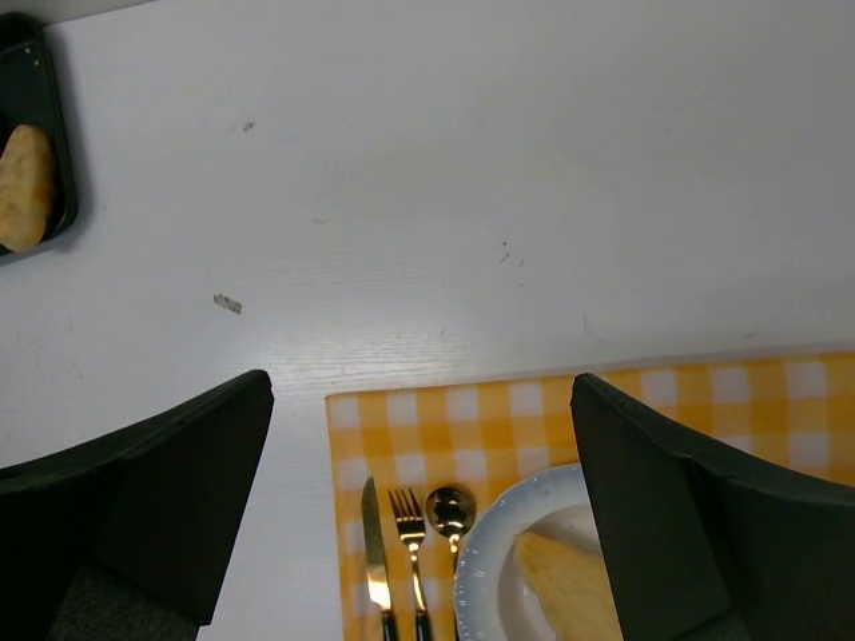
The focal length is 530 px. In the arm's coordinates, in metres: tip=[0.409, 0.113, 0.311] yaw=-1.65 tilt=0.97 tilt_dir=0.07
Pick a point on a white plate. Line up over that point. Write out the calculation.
White plate: pixel (497, 608)
Spot straight below the gripper: (510, 370)
Error right in the image ≈ -0.008 m
Error up in the image ≈ -0.178 m
Image right, in the arm's axes = (cos(yaw), sin(yaw)) = (cos(-1.65), sin(-1.65)) = (-0.079, -0.997)
Image up, in the arm's axes = (-sin(yaw), cos(yaw)) = (0.997, -0.079)
Move = error right × image right + error up × image up = -0.008 × (-0.079, -0.997) + (-0.178) × (0.997, -0.079) = (-0.177, 0.022) m
Goal = tip + move = (0.409, 0.113) + (-0.177, 0.022) = (0.232, 0.135) m
Distance to move = √((-0.177)² + 0.022²) = 0.178 m
Lined up to begin with (within 0.02 m)? 0.178 ≥ 0.02, so no
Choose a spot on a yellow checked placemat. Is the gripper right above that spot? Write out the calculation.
Yellow checked placemat: pixel (482, 437)
Spot straight below the gripper: (510, 370)
Error right in the image ≈ -0.021 m
Error up in the image ≈ -0.053 m
Image right, in the arm's axes = (cos(yaw), sin(yaw)) = (cos(-1.65), sin(-1.65)) = (-0.079, -0.997)
Image up, in the arm's axes = (-sin(yaw), cos(yaw)) = (0.997, -0.079)
Move = error right × image right + error up × image up = -0.021 × (-0.079, -0.997) + (-0.053) × (0.997, -0.079) = (-0.051, 0.025) m
Goal = tip + move = (0.409, 0.113) + (-0.051, 0.025) = (0.358, 0.138) m
Distance to move = √((-0.051)² + 0.025²) = 0.057 m
Lined up (within 0.02 m)? 0.057 ≥ 0.02, so no
